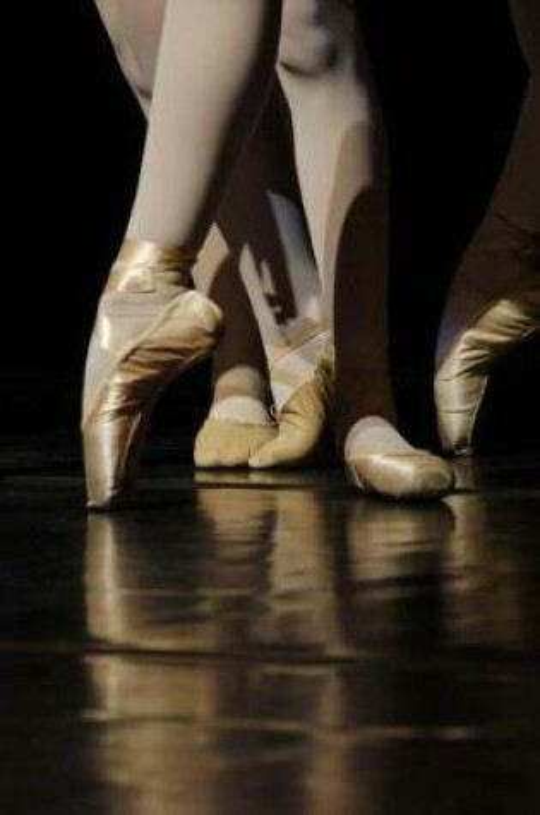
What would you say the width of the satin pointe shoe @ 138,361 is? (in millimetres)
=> 89 millimetres
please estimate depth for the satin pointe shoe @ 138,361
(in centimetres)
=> 336.2 centimetres
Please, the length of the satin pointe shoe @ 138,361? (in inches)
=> 9.8 inches
